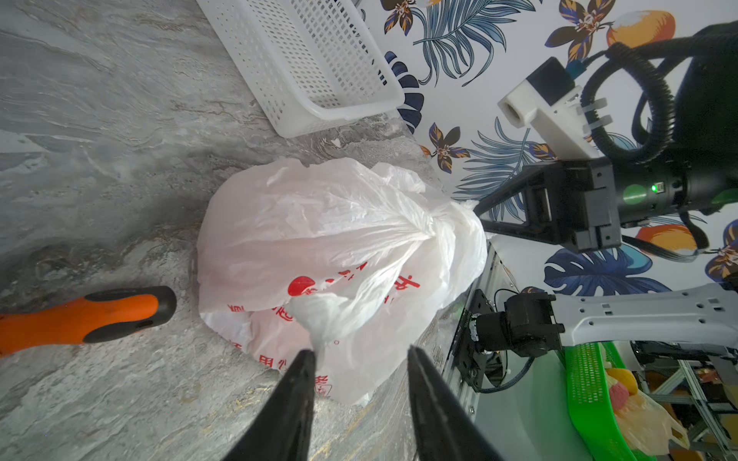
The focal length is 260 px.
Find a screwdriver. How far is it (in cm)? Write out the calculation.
Position in the image: (101, 317)
Opposite edges: (83, 297), (90, 342)
Span in pixels = sqrt((90 - 83)^2 + (342 - 297)^2) = 46 px
Real span: about 2.9 cm
Distance = focal length * real span / span in pixels = 260 * 2.9 / 46 = 16.4 cm
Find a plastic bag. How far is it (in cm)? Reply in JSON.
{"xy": [336, 250], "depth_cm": 15.7}
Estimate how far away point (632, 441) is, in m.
0.624
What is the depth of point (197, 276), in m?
0.247
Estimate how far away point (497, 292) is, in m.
0.656
